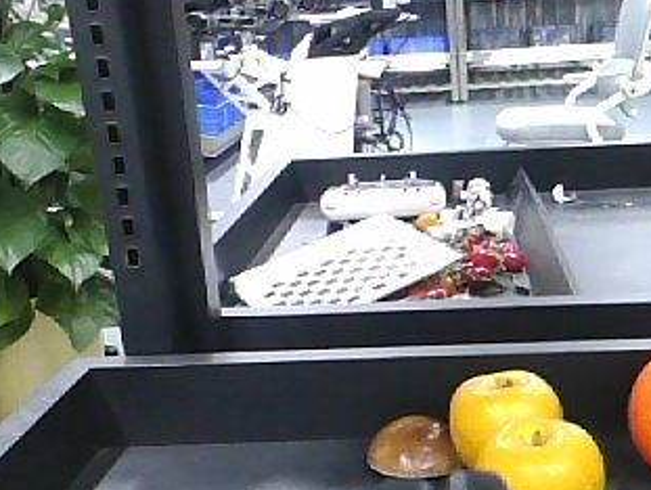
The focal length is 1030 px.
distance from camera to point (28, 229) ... 220.9 cm
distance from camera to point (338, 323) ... 92.3 cm
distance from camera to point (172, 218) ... 86.6 cm
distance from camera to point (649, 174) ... 154.7 cm
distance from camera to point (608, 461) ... 74.5 cm
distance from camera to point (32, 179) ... 211.8 cm
